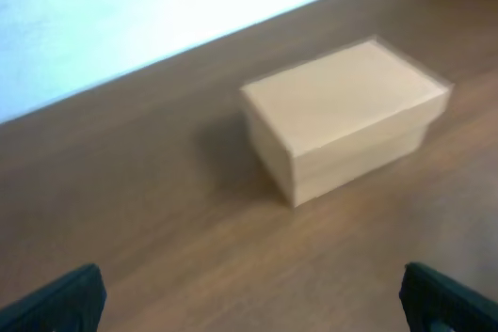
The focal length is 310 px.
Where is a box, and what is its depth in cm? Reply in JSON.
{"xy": [343, 111], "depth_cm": 32.7}
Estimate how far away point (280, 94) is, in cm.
35.6
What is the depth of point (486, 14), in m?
0.606
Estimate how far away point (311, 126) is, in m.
0.318
